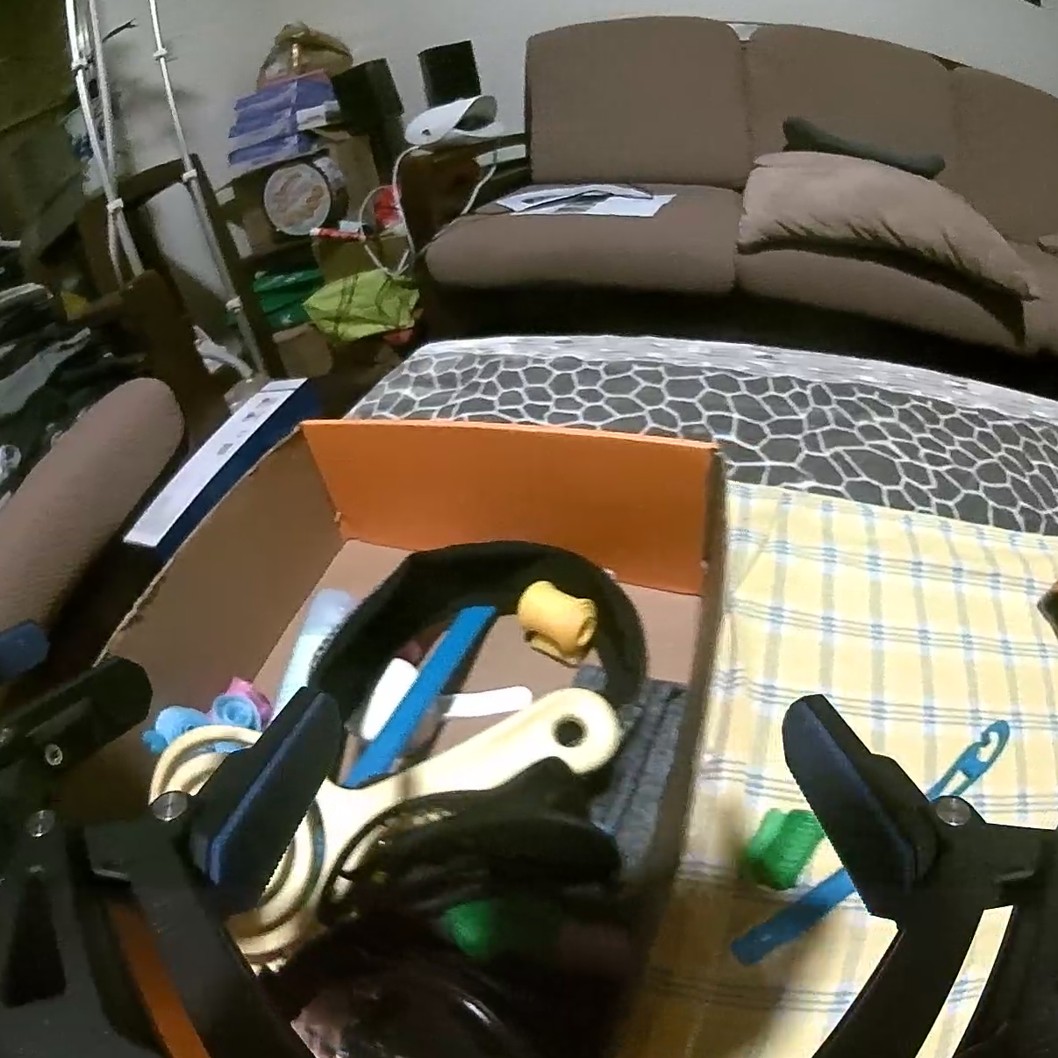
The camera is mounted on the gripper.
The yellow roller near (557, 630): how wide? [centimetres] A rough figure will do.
4
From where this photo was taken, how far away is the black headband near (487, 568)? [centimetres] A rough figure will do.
26
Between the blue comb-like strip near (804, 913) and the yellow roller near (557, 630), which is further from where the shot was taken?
yellow roller
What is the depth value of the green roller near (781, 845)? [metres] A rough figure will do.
0.17
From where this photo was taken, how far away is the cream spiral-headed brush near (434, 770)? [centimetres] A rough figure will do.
15
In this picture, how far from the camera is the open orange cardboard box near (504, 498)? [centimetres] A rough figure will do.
27
